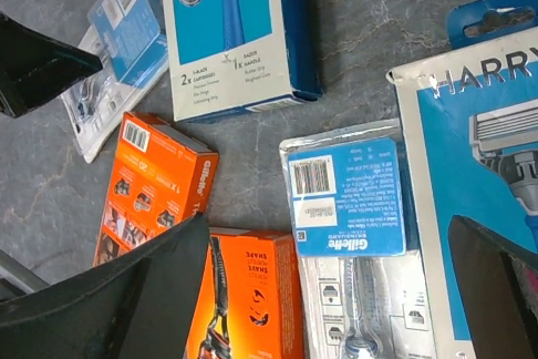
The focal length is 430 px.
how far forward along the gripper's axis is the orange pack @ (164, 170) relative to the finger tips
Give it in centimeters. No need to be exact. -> 14 centimeters
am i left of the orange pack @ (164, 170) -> No
